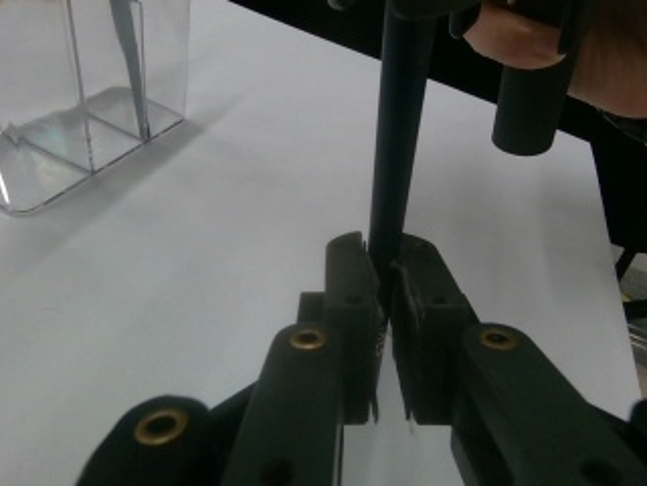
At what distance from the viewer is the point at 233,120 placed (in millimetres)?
307

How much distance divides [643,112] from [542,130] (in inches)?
1.96

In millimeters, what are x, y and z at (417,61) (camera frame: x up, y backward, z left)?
(28, -67, -15)

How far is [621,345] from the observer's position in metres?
0.239

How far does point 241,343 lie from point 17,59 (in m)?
0.138

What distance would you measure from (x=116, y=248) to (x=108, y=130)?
0.066 metres

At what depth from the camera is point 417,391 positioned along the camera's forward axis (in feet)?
0.251

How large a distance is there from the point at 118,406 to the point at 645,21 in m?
0.234

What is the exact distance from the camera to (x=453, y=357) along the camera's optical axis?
72 mm

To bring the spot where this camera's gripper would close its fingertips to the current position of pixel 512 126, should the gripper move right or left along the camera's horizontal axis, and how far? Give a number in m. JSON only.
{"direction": "right", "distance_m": 0.061}

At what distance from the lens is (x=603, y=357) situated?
229 mm

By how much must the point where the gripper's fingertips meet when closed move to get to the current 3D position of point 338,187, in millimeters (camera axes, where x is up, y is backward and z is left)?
(43, -167, 3)

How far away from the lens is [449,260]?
256 millimetres

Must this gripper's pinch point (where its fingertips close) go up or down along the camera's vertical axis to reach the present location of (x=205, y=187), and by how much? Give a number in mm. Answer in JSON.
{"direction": "up", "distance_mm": 39}

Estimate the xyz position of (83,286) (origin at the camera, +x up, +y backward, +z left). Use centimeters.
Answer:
(-1.8, -18.7, 10.1)

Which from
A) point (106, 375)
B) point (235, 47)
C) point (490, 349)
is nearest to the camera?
point (490, 349)

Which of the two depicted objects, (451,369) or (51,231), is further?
(51,231)

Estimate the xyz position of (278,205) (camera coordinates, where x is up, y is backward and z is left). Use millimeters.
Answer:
(21, -254, 26)

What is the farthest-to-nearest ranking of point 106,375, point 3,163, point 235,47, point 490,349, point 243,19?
point 243,19, point 235,47, point 3,163, point 106,375, point 490,349

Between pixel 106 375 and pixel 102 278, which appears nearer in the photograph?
pixel 106 375

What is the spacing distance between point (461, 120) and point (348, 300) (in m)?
0.366

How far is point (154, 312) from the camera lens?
0.186m

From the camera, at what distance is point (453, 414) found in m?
0.074

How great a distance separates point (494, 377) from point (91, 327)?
163mm

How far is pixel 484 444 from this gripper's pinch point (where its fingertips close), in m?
0.056

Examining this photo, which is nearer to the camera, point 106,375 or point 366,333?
point 366,333

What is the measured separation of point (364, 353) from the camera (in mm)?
74
